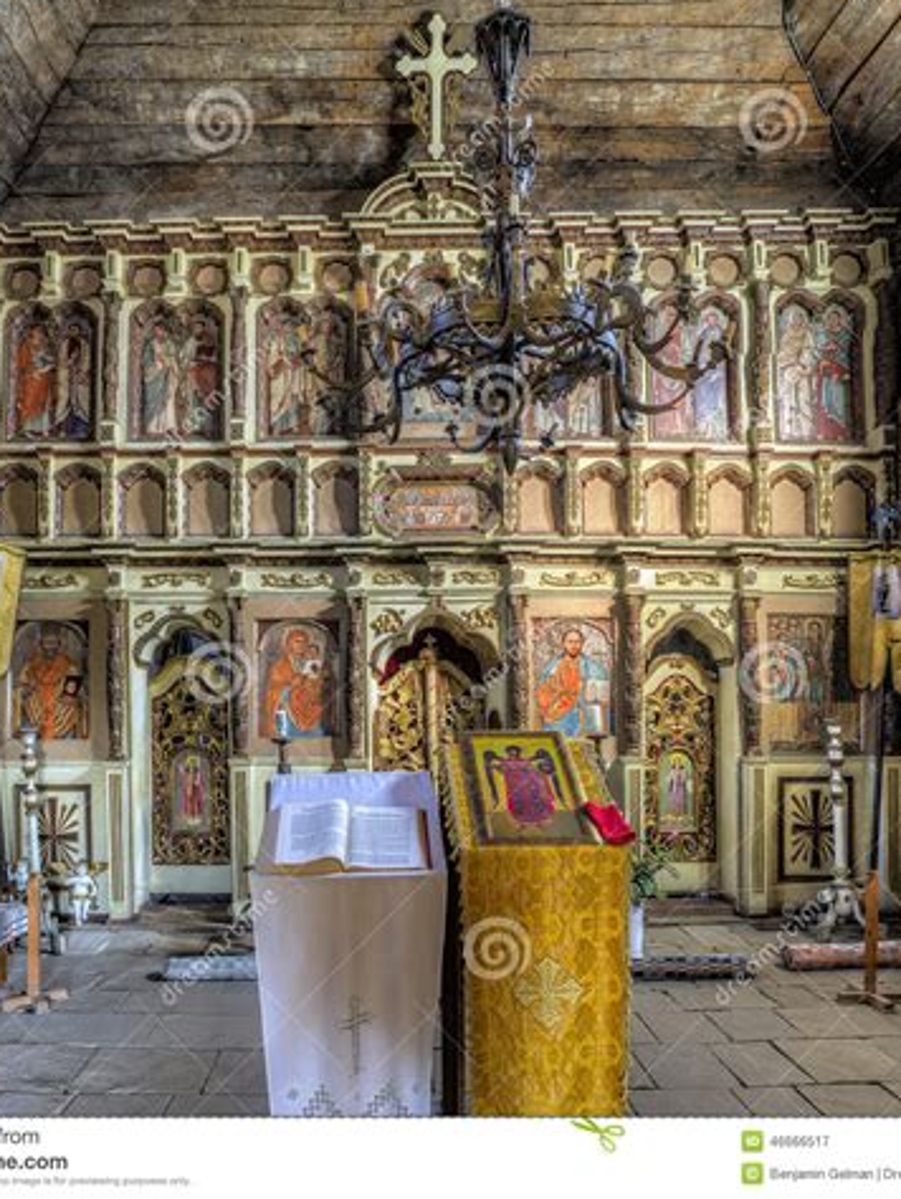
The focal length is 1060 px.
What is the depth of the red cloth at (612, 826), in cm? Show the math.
Endpoints: (594, 801), (623, 846)
True size ≈ 16.0 cm
Apparent size = √((623 - 594)² + (846 - 801)²) = 54 px
Depth = focal length · true size / apparent size = 1060 · 16.0 / 54 = 314.1 cm
